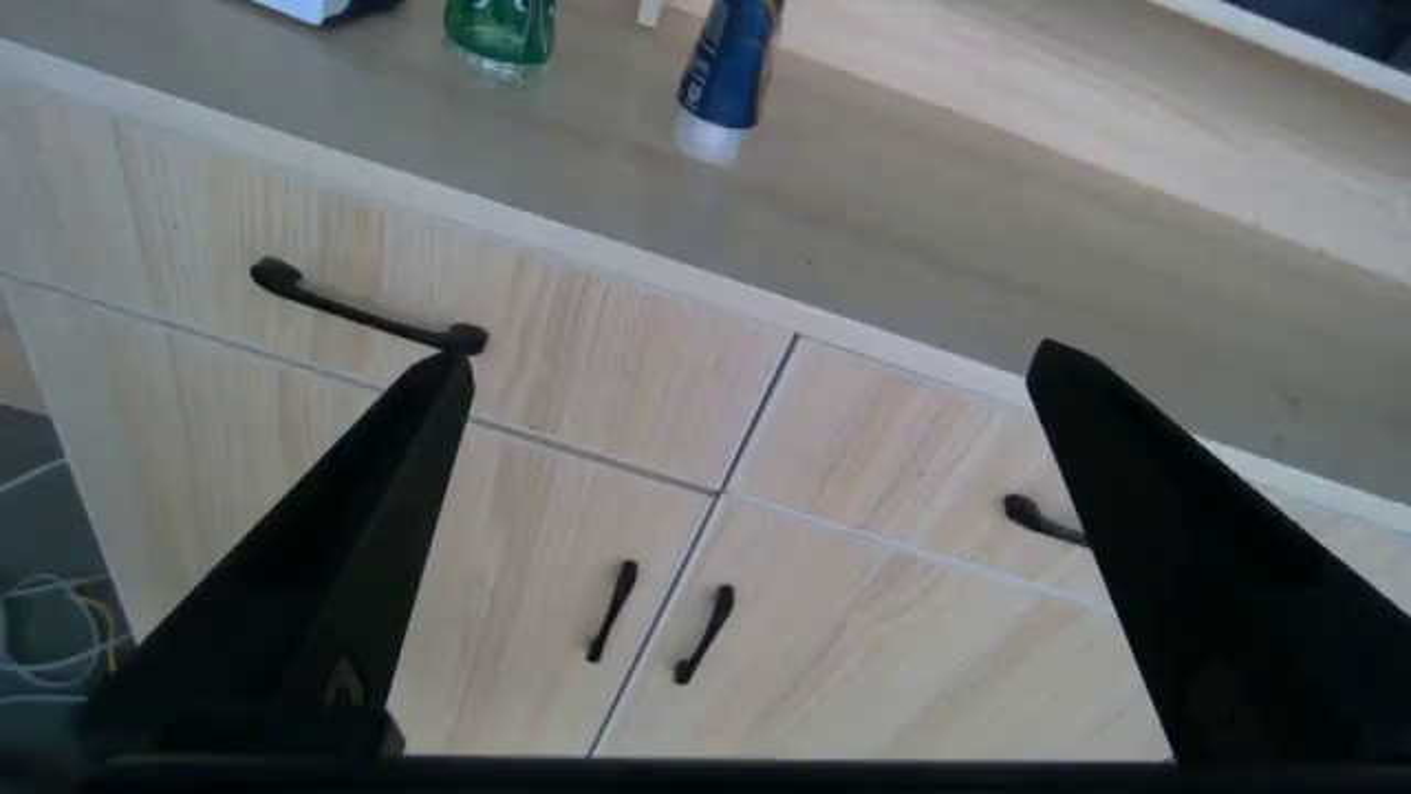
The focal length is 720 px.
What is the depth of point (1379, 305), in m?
0.72
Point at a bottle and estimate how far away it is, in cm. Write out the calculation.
Pixel: (497, 34)
Endpoints: (453, 40), (554, 40)
Apparent size = 554 − 453 = 101 px
True size ≈ 6.3 cm
Distance from the camera = focal length × true size ÷ apparent size = 720 × 6.3 ÷ 101 = 44.9 cm
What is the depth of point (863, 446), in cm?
44.1
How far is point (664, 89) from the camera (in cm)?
55.2
